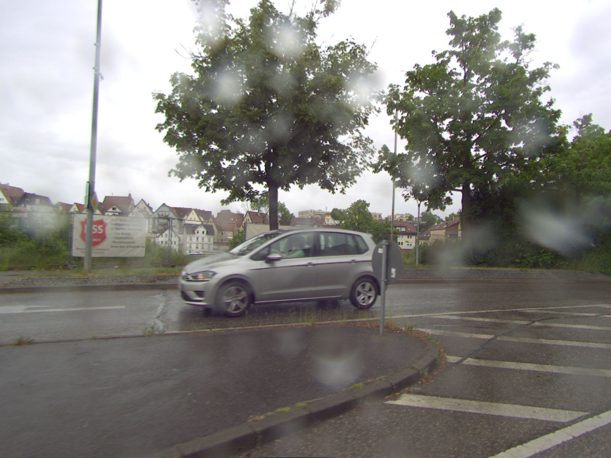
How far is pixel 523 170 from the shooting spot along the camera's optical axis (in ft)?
53.1

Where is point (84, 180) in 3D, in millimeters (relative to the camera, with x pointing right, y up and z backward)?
(-5693, 1196, -9514)

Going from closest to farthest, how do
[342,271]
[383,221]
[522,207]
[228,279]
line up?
[228,279], [342,271], [522,207], [383,221]

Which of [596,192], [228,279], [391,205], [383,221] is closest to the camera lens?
[228,279]

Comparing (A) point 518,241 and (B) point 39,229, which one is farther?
(A) point 518,241

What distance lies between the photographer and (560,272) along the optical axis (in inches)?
606

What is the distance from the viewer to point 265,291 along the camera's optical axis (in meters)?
6.74

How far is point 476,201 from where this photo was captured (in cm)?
1702

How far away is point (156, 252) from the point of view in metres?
16.7

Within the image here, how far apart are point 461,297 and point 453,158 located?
868 cm

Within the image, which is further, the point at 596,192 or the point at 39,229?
the point at 596,192

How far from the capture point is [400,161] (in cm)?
1817

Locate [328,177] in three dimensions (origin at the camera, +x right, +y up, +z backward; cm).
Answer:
(75, 161, -1237)

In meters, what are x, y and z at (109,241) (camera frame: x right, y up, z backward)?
(-7.40, -0.46, -13.92)

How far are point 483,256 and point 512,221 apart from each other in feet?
5.95

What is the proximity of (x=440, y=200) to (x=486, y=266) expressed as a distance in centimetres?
594

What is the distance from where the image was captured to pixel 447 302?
8.48 m

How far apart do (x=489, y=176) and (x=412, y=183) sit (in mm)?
3926

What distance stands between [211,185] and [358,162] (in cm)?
503

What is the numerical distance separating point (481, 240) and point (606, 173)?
666 centimetres

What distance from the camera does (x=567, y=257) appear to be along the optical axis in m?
16.9

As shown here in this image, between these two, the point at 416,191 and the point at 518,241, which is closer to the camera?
the point at 518,241

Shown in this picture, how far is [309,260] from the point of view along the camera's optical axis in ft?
23.4
